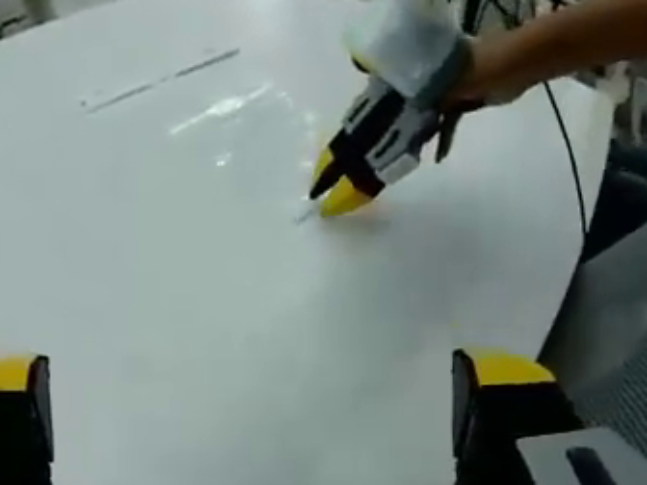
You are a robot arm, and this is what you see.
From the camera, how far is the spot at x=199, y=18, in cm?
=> 75.1
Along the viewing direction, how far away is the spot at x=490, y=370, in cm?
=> 9.5
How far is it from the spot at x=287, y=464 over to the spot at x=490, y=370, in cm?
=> 17.5
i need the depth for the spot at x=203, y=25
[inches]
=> 28.1
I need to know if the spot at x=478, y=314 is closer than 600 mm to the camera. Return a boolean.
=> true
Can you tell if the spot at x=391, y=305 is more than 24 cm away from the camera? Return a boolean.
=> true
